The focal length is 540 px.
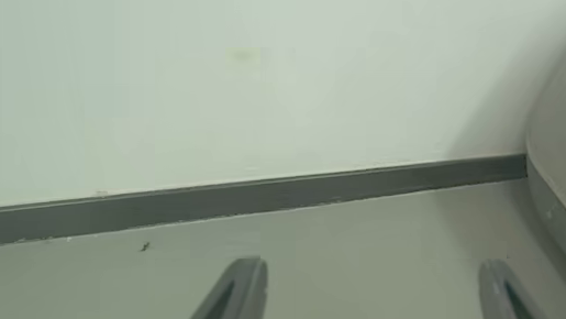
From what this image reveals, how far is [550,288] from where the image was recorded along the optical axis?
588mm

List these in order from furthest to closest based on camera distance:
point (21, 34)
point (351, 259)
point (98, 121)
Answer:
point (351, 259)
point (98, 121)
point (21, 34)

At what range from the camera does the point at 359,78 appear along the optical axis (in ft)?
1.868

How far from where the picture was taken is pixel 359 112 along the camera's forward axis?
0.600 m

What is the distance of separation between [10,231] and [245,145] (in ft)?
0.842

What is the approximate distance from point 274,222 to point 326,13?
0.250m

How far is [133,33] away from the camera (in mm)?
489

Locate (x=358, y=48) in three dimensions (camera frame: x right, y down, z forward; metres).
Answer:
(0.078, -0.108, 0.547)

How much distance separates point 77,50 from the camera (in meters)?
0.488

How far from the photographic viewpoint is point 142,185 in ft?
1.952

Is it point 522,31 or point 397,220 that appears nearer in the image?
point 522,31

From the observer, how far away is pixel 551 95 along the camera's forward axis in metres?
0.570

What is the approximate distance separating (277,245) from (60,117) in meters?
0.252

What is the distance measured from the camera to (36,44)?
0.477m

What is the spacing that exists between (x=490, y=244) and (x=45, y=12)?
20.77 inches

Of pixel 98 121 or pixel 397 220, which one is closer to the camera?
pixel 98 121

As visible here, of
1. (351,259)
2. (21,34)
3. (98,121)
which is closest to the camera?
(21,34)

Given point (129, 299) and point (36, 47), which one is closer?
point (36, 47)

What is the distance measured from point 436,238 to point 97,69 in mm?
416

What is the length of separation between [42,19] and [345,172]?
34.5cm

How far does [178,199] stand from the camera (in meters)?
0.613

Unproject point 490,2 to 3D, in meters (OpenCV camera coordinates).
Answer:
(0.212, -0.160, 0.545)

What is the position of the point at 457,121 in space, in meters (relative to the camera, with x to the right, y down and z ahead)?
(0.216, -0.048, 0.645)
